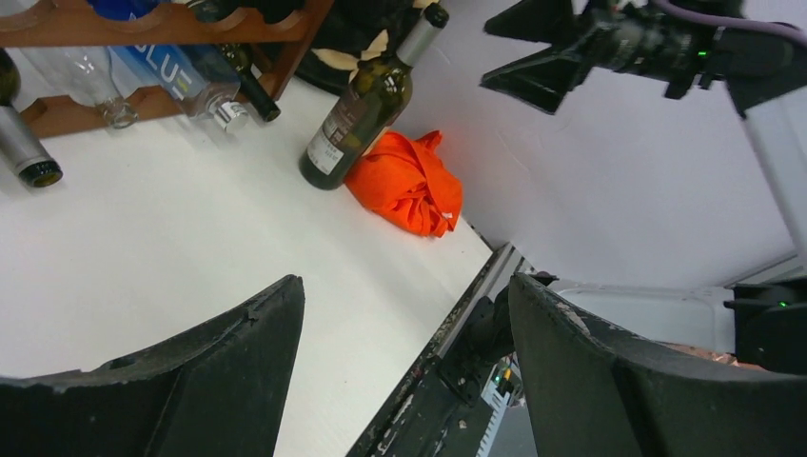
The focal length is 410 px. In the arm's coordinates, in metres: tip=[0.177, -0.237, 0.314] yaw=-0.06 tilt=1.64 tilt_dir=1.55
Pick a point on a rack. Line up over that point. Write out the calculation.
Rack: at (60, 23)
Going straight down, the gripper lands: below the picture
Offset right in the picture ~ -0.227 m
Offset up in the picture ~ 0.260 m
Picture right, in the arm's axes = (cos(yaw), sin(yaw)) = (cos(-0.06), sin(-0.06)) = (0.998, -0.060)
Picture up, in the arm's axes = (-sin(yaw), cos(yaw)) = (0.060, 0.998)
Move = offset right * picture right + offset up * picture up = -0.227 * (0.998, -0.060) + 0.260 * (0.060, 0.998) = (-0.211, 0.273) m
New position = tip + move = (0.177, -0.237) + (-0.211, 0.273) = (-0.034, 0.036) m
Length of the move = sqrt((-0.211)**2 + 0.273**2) = 0.345 m
Lined up before moving (within 0.02 m)? 0.345 >= 0.02, so no
